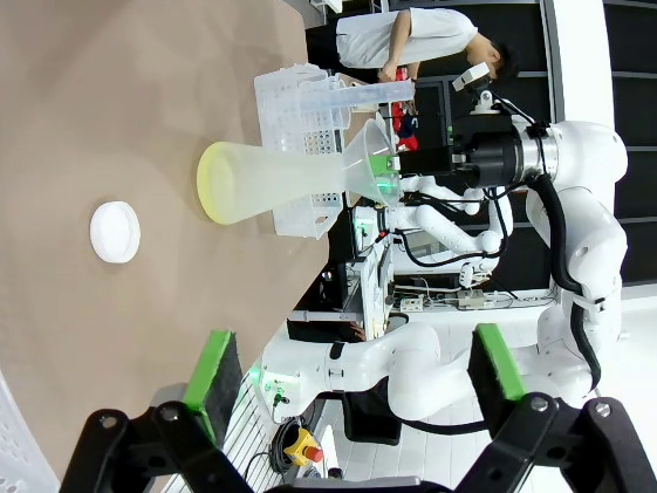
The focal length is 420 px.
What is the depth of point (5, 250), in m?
0.213
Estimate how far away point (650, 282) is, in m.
4.468
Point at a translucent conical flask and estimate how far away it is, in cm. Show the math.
Pixel: (245, 182)
Edges: (197, 185), (387, 161)
Size in pixels = √((387 − 197)² + (185 − 161)²) = 192 px
True size ≈ 22.4 cm
Distance = focal length × true size ÷ size in pixels = 420 × 22.4 ÷ 192 = 49.0 cm
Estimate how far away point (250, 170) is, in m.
0.476
